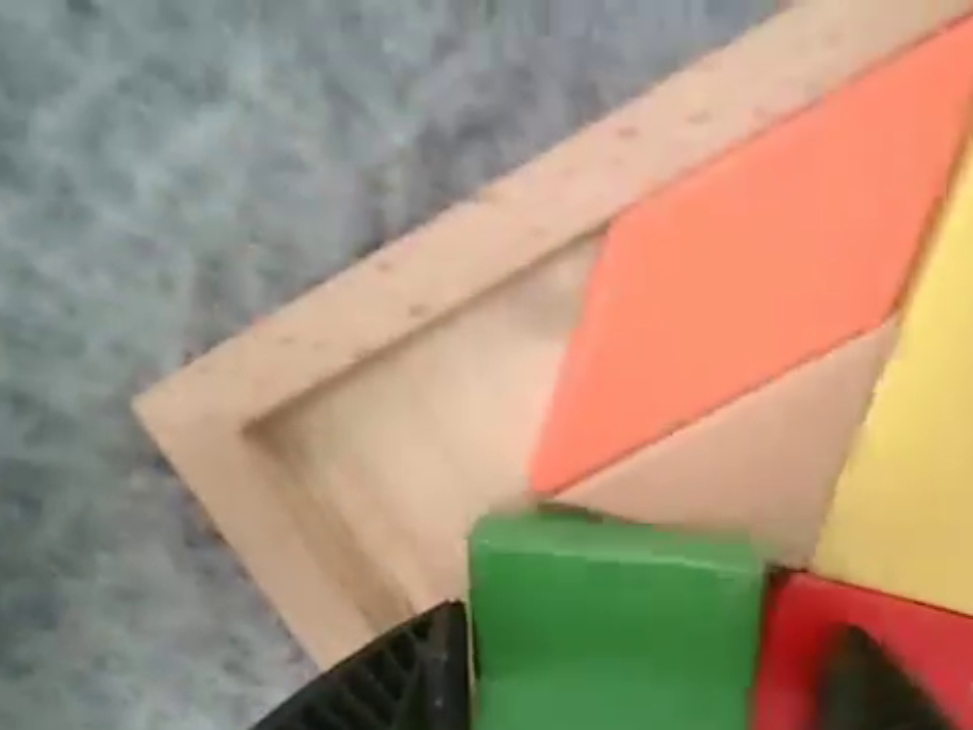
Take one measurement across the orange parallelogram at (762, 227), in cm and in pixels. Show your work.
True span ≈ 2.6 cm
Edges: (722, 155), (829, 348)
Apparent span = sqrt((829 - 722)^2 + (348 - 155)^2) = 221 px
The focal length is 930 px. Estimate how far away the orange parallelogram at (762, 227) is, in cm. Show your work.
Depth = focal length * true span / apparent span = 930 * 2.6 / 221 = 10.9 cm
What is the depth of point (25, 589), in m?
0.130
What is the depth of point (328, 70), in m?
0.110
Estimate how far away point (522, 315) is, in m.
0.122
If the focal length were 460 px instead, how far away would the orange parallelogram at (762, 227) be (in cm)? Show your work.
Depth = focal length * true span / apparent span = 460 * 2.6 / 221 = 5.4 cm
